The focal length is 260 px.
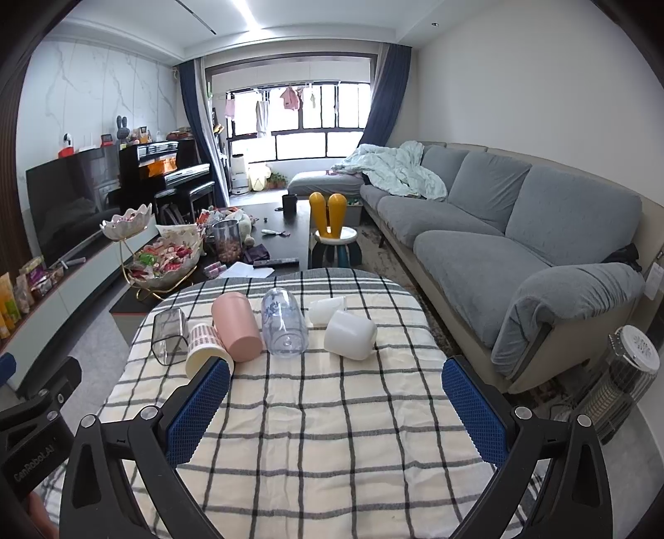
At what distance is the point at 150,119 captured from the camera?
1909 millimetres

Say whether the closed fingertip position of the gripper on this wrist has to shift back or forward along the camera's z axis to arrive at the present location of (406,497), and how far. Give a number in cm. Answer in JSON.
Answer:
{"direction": "forward", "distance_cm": 6.8}

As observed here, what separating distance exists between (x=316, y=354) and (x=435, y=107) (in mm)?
3096

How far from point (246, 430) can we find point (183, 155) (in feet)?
11.727

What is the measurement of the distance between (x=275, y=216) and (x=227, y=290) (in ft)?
3.052

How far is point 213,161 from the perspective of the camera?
2833 mm

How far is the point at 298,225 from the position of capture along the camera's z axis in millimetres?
1234

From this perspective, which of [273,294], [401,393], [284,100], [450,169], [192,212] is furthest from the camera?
[284,100]

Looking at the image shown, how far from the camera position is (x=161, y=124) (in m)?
2.161

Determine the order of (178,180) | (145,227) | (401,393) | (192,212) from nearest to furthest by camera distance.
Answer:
1. (401,393)
2. (145,227)
3. (178,180)
4. (192,212)

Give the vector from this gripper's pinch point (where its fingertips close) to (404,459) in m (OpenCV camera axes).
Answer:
(0.079, 0.167, 0.111)

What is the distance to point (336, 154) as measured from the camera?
14.068 feet

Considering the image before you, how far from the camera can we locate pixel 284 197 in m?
1.413

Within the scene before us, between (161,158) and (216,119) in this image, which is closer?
(161,158)

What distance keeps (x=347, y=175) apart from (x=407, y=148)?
75.6 cm

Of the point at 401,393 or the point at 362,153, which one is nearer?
the point at 401,393

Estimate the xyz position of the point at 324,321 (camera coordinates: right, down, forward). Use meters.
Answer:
(-0.019, 0.063, 0.437)

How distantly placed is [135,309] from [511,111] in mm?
2372

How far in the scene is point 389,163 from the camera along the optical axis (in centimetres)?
229.8

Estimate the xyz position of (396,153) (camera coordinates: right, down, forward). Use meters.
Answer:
(0.635, -1.366, 2.348)

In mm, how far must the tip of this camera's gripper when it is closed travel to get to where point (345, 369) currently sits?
255

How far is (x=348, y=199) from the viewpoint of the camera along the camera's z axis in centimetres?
239.1

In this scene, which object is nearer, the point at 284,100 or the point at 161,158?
the point at 161,158

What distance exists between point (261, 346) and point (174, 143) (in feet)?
10.771

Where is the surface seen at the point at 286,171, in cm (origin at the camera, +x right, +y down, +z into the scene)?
(-91.6, -211.6, 433.9)

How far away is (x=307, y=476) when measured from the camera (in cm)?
22.5

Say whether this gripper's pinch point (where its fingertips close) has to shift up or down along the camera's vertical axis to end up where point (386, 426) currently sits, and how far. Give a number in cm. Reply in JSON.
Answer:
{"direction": "down", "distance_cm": 14.1}
